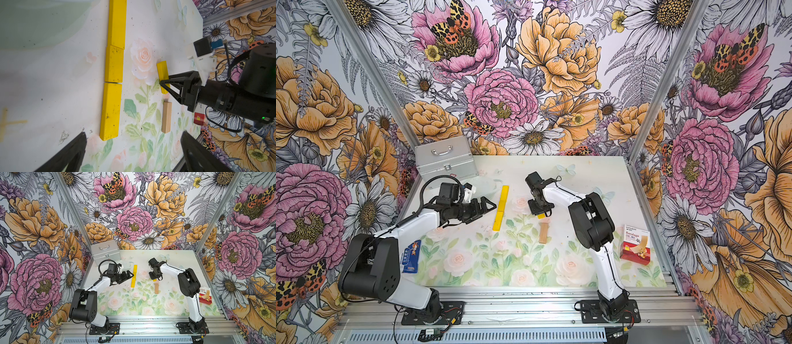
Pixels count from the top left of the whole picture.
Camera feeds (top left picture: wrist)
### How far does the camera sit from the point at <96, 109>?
approx. 15.9 cm

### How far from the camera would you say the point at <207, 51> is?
approx. 19.6 cm

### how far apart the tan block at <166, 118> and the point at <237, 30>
approx. 69.8 cm

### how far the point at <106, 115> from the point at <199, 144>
approx. 12.7 cm

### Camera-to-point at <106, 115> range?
approx. 15.7 cm

